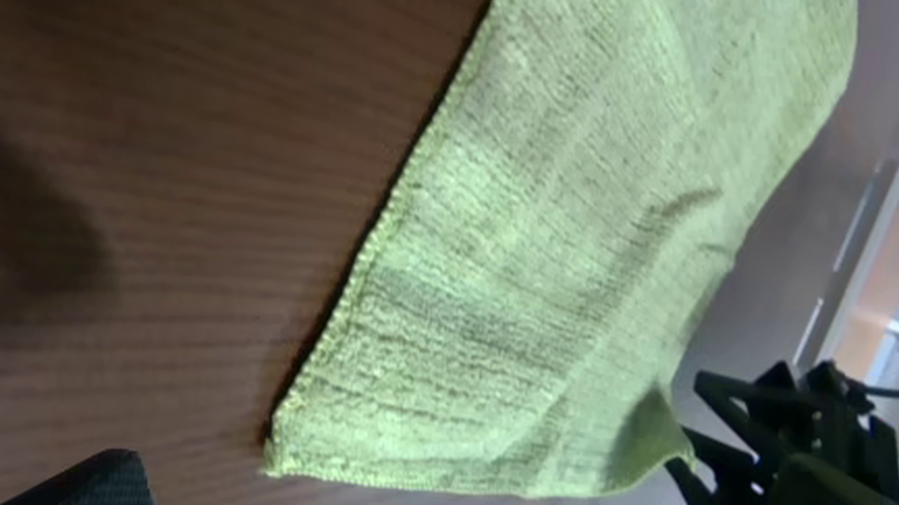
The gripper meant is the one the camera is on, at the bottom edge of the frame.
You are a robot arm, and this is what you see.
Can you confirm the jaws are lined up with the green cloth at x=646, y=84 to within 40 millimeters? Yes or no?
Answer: no
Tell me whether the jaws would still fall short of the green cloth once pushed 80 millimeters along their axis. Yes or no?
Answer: yes
